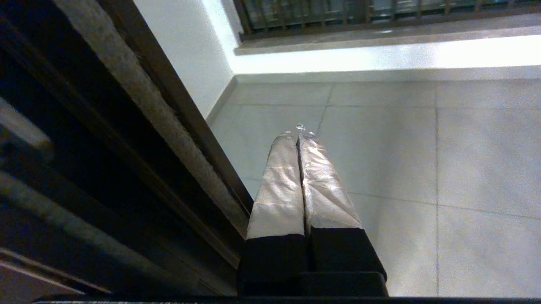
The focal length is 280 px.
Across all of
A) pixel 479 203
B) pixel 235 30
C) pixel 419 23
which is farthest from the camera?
pixel 235 30

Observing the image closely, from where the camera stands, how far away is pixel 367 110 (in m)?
1.55

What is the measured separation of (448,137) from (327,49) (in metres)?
0.85

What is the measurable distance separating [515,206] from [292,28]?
158.7cm

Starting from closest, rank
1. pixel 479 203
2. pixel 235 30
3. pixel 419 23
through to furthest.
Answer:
pixel 479 203
pixel 419 23
pixel 235 30

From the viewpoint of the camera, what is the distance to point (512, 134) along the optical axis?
1.19 m

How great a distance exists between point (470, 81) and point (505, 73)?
0.14 m

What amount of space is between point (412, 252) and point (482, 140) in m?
0.62

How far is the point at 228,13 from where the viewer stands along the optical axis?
6.409ft

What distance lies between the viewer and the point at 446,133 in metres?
1.30

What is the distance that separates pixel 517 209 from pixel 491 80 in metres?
0.72

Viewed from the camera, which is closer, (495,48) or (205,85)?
(495,48)

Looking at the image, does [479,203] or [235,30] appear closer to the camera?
[479,203]

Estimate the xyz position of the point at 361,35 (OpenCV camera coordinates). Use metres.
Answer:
(0.554, -0.710, 1.599)

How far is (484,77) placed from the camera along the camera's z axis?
4.593ft

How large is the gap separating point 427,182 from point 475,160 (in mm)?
224

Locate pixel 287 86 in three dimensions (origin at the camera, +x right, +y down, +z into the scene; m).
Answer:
(0.141, -0.490, 1.921)

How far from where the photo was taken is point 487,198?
3.523 feet

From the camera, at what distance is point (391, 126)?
1.43 metres

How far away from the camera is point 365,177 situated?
1.31 m

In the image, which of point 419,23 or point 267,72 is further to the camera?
point 267,72

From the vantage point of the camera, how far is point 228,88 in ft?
7.04

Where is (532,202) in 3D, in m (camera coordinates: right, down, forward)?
(0.995, 0.166, 1.016)
